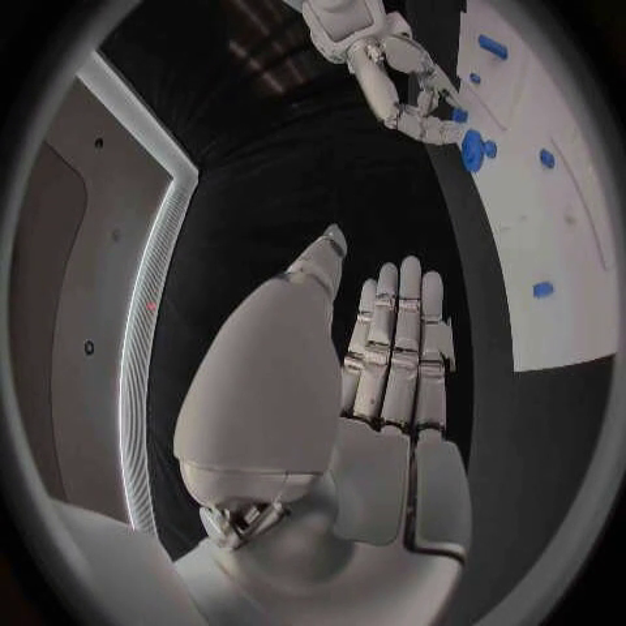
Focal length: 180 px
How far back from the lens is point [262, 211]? 0.893 m
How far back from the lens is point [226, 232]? 0.951 m
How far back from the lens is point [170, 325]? 0.956 m
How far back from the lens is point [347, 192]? 0.739 m
